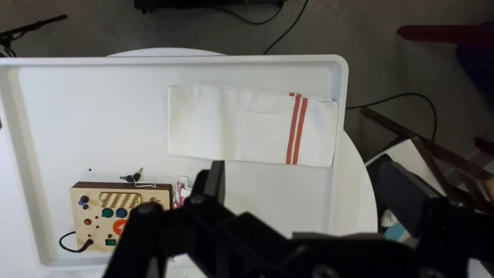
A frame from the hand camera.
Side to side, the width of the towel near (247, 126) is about 15 cm.
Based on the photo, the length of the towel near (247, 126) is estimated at 33 cm.
